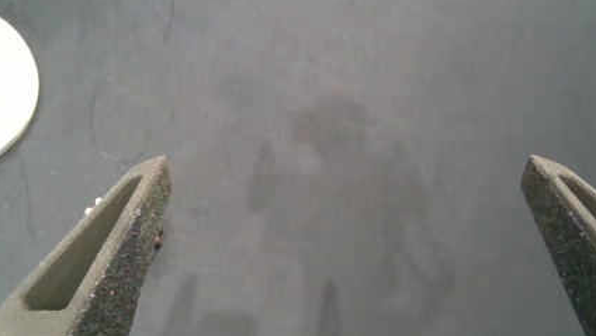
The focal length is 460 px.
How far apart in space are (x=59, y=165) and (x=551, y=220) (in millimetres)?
333

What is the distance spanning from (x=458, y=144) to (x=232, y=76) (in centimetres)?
20.3

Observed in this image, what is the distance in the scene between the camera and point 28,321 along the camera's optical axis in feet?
0.24

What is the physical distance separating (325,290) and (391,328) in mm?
59

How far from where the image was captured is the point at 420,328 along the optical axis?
1.145 ft

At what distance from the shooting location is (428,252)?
0.37 m

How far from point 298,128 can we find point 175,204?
0.12m

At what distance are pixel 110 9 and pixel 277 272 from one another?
0.25m

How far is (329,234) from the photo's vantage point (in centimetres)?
35.9

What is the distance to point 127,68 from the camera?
370mm

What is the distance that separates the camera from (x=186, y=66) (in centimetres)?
37.8

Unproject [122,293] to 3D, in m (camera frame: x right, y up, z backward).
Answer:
(-0.036, -0.026, -0.093)

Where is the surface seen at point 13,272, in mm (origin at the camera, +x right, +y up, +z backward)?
(-199, -73, -316)

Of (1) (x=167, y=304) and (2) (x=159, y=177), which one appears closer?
(2) (x=159, y=177)

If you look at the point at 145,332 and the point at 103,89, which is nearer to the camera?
the point at 145,332

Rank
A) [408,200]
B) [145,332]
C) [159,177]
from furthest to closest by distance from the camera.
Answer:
[408,200], [145,332], [159,177]

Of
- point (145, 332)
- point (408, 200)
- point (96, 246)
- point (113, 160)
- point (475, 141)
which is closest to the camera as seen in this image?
point (96, 246)

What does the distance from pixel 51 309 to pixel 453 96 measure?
15.27 inches

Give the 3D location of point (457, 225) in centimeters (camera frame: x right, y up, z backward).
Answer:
(13.3, -4.8, -37.7)

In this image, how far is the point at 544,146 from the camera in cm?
41.1

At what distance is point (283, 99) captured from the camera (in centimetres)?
38.4

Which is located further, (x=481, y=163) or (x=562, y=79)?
(x=562, y=79)

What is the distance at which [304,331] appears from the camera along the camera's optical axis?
33.5 cm
